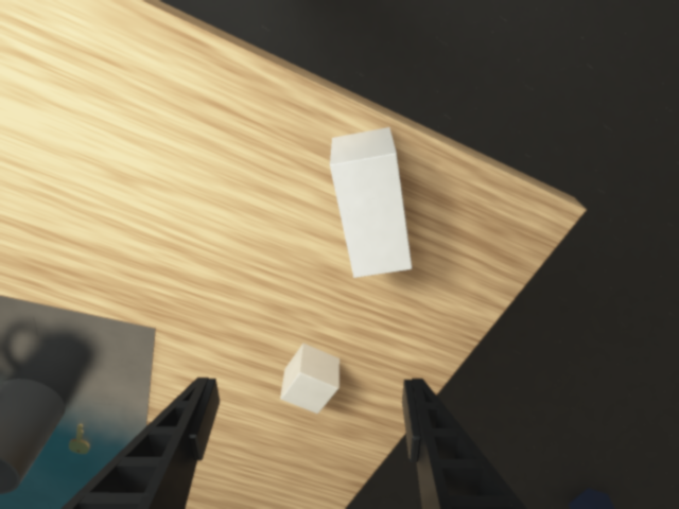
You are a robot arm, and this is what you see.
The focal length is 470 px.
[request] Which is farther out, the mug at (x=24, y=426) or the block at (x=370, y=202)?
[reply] The mug
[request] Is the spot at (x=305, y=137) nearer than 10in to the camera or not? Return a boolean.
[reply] False
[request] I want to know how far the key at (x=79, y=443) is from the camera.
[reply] 21.5in
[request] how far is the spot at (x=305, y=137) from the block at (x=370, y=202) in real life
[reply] 3.2in
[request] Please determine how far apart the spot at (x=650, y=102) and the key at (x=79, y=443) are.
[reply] 48.2in
